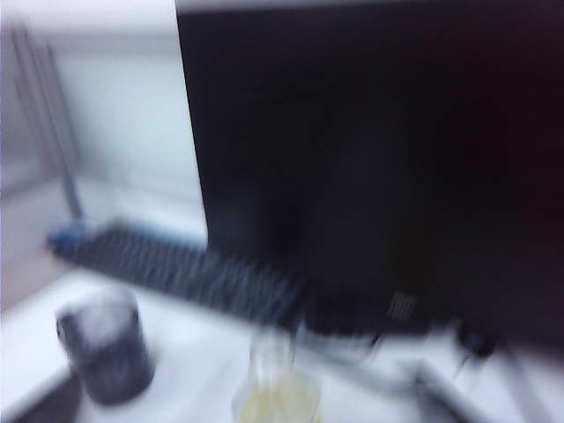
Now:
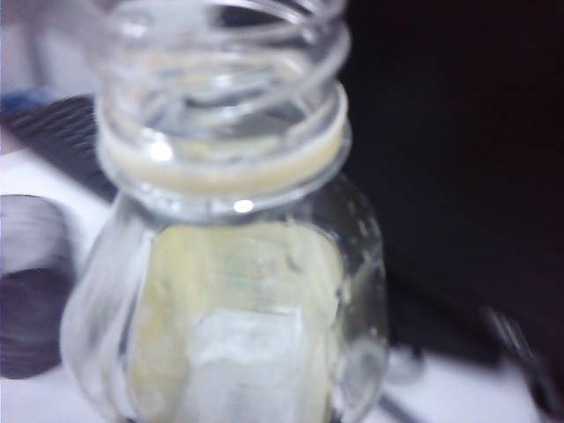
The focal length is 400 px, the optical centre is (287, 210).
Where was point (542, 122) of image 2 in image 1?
[370, 192]
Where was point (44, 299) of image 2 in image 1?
[129, 351]
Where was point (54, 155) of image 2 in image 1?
[103, 268]
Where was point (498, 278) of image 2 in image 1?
[387, 279]
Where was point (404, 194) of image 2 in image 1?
[325, 243]
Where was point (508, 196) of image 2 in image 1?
[372, 232]
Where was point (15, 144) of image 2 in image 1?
[73, 267]
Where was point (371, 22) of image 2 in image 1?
[278, 157]
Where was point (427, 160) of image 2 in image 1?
[329, 222]
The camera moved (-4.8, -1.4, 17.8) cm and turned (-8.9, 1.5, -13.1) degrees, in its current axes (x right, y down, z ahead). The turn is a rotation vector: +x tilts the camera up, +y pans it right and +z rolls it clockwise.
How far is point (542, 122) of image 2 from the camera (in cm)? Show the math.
Same point in image 1: (370, 192)
Lens distortion: small
With the camera's turn undone = (370, 192) rotated by (8.9, -1.5, 13.1) degrees = (369, 148)
Disparity in x = 369 - 542 = -173 px
Pixels from centre = 369 - 287 = 82 px
Depth = (focal length * move right - pixels from centre * move ahead) / disparity = (400 * (-4.8) - 82 * 17.8) / (-173) = (-1920 - 1459.6) / (-173) = -3379.6 / (-173) = 19.5 cm
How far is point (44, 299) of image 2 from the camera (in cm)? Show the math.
Same point in image 1: (129, 351)
Lens distortion: small
With the camera's turn undone = (129, 351) rotated by (8.9, -1.5, 13.1) degrees = (102, 247)
Disparity in x = 102 - 44 = 58 px
Pixels from centre = 102 - 287 = -185 px
Depth = (focal length * move right - pixels from centre * move ahead) / disparity = (400 * (-4.8) - (-185) * 17.8) / 58 = (-1920 - (-3293)) / 58 = 1373 / 58 = 23.7 cm
